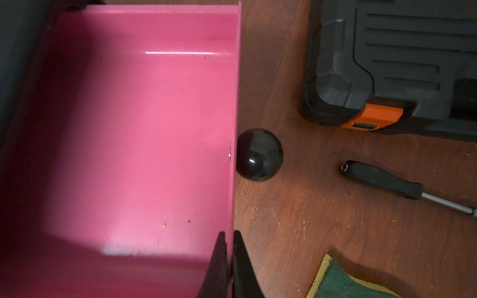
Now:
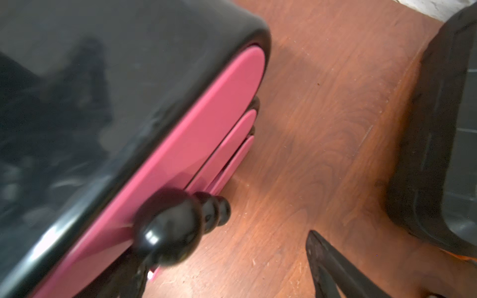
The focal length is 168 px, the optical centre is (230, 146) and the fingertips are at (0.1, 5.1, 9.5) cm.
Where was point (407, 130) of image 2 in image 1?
[307, 44]
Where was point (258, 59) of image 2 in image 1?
out of view
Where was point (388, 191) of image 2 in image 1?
[300, 98]
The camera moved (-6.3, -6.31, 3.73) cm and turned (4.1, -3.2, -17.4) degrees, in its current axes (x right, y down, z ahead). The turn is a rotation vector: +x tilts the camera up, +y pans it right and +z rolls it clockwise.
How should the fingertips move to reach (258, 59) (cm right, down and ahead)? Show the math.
Match in image 1: out of view, so can't triangulate
Depth ~ 8.3 cm
Right of the camera ~ 1.4 cm
Down from the camera ~ -4.0 cm
From the fingertips = (right, down, depth) - fingertips = (1.4, -4.0, 8.3) - (0.1, 5.1, 9.5) = (1.3, -9.1, -1.2) cm
Between the fingers? no
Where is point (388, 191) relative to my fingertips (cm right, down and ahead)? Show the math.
Match in image 1: (300, 98)
Lens distortion: small
Corrected for the turn = (300, 98) rotated by (-4.1, 3.2, 17.4) degrees = (320, 134)
Disparity in x = 320 - 388 = -68 px
Pixels from centre = 320 - 230 = 90 px
Depth = (focal length * move right - pixels from centre * move ahead) / disparity = (168 * (-6.3) - 90 * 3.73) / (-68) = (-1058.4 - 335.7) / (-68) = -1394.1 / (-68) = 20.5 cm
Right of the camera ~ 19.5 cm
Down from the camera ~ 5.2 cm
From the fingertips = (right, down, depth) - fingertips = (19.5, 5.2, 20.5) - (0.1, 5.1, 9.5) = (19.4, 0.1, 11.0) cm
Between the fingers? no
